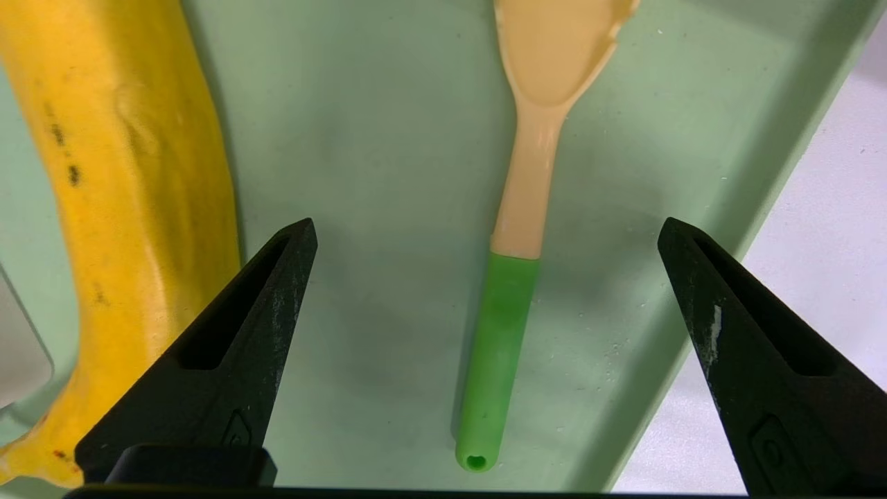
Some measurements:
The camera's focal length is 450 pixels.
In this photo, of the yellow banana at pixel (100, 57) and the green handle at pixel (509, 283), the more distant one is the green handle.
